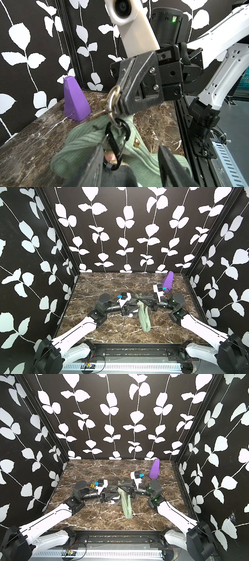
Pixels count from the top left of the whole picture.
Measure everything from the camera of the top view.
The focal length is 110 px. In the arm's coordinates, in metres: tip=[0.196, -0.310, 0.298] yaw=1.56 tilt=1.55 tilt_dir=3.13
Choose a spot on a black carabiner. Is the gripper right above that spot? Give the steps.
Black carabiner: pixel (113, 144)
Where the gripper would land: (130, 150)
Error right in the image ≈ -0.013 m
Error up in the image ≈ -0.002 m
Image right, in the arm's axes = (cos(yaw), sin(yaw)) = (cos(1.56), sin(1.56)) = (0.011, 1.000)
Image up, in the arm's axes = (-sin(yaw), cos(yaw)) = (-1.000, 0.011)
Move = error right × image right + error up × image up = -0.013 × (0.011, 1.000) + (-0.002) × (-1.000, 0.011) = (0.002, -0.013) m
Goal = tip + move = (0.196, -0.310) + (0.002, -0.013) = (0.198, -0.323) m
Distance to move = √(0.002² + (-0.013)²) = 0.013 m
Lined up (within 0.02 m)? 0.013 < 0.02, so yes
